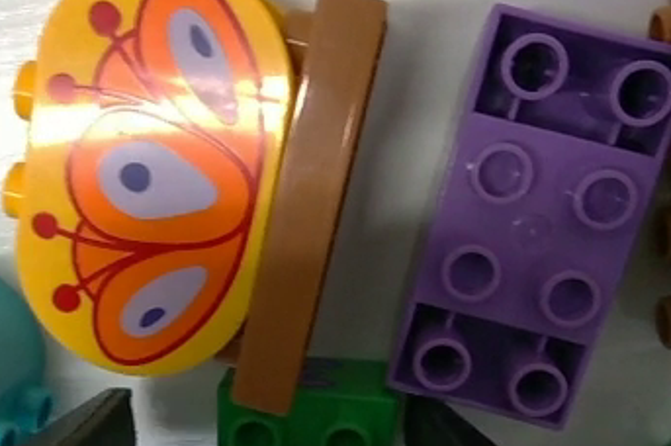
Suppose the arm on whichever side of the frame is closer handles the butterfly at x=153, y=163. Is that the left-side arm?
yes
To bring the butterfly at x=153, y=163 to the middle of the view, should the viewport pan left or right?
left
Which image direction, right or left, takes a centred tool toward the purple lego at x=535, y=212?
right
